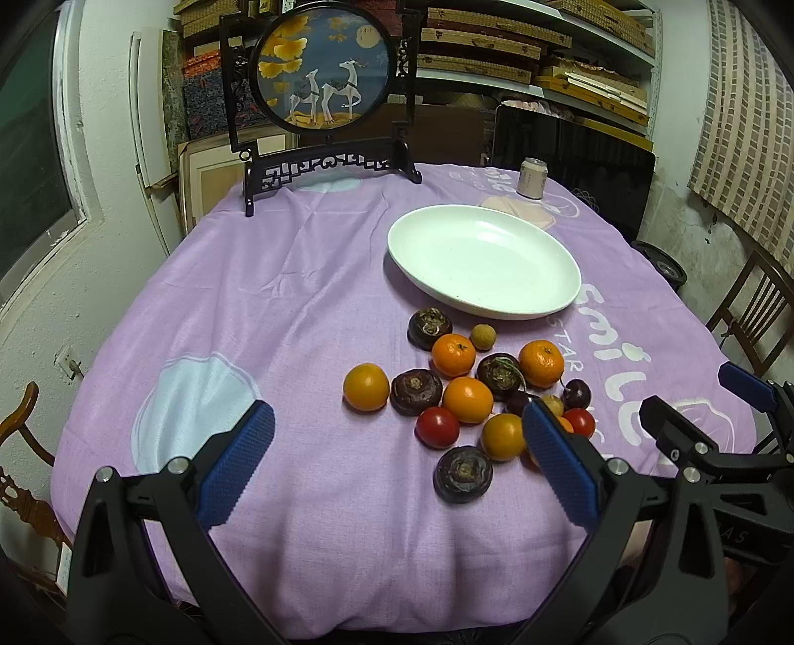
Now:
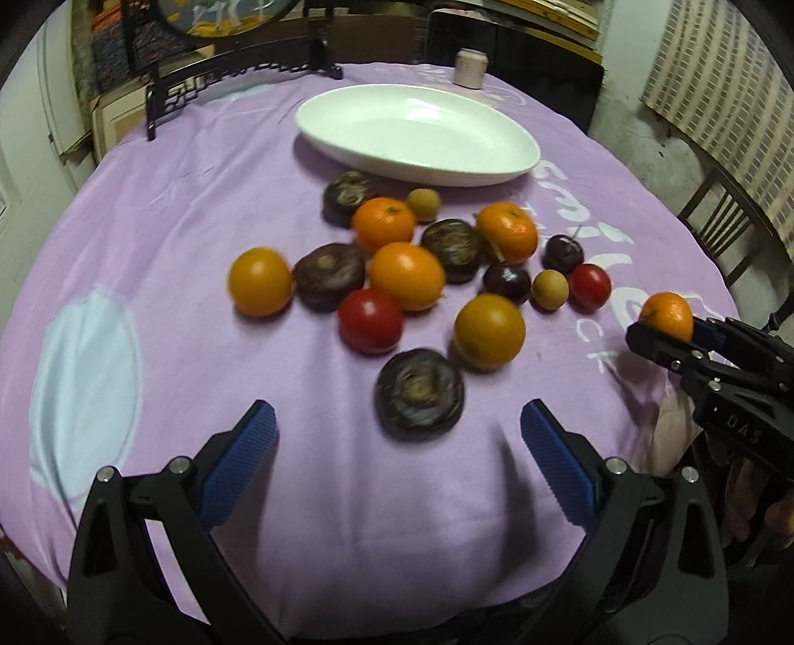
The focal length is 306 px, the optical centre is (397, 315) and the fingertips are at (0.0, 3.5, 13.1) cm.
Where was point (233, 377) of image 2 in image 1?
[339, 449]
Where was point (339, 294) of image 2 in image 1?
[421, 407]
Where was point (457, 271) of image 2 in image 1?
[500, 394]
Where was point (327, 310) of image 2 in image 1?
[410, 415]
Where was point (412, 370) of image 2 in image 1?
[461, 459]
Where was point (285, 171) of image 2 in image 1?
[377, 289]
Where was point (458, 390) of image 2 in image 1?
[488, 474]
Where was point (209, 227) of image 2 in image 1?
[319, 333]
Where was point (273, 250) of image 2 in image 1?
[379, 371]
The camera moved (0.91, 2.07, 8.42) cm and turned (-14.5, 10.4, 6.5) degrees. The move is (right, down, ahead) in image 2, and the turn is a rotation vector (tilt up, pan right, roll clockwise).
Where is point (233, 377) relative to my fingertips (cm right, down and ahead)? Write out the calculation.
Match in image 1: (339, 449)
Lens distortion: too large to triangulate
Depth by eye ≈ 13.4 cm
Right of the camera ≈ -8.1 cm
Down from the camera ≈ 3.1 cm
Offset = (right, down, depth) − fingertips = (-8.1, 3.1, 13.4) − (0.0, 3.5, 13.1) = (-8.1, -0.4, 0.3) cm
Between the fingers? no
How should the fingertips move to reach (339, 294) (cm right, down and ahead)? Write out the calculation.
Match in image 1: (421, 407)
Lens distortion: too large to triangulate
Depth by eye ≈ 15.4 cm
Right of the camera = (x − centre x) × depth ÷ focal length = (339 − 397) × 15.4 ÷ 306 = -2.9 cm
Down from the camera = (y − centre y) × depth ÷ focal length = (294 − 315) × 15.4 ÷ 306 = -1.1 cm
Offset = (right, down, depth) − fingertips = (-2.9, -1.1, 15.4) − (0.0, 3.5, 13.1) = (-2.9, -4.6, 2.3) cm
Between the fingers? no
